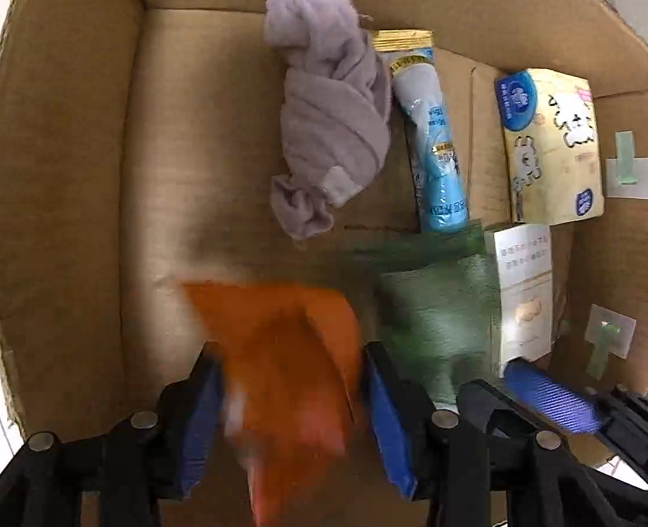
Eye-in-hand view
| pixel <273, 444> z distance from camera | 94 millimetres |
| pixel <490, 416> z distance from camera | 115 millimetres |
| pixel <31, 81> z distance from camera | 68 millimetres |
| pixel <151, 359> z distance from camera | 177 millimetres |
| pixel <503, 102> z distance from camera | 191 millimetres |
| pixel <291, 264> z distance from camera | 188 millimetres |
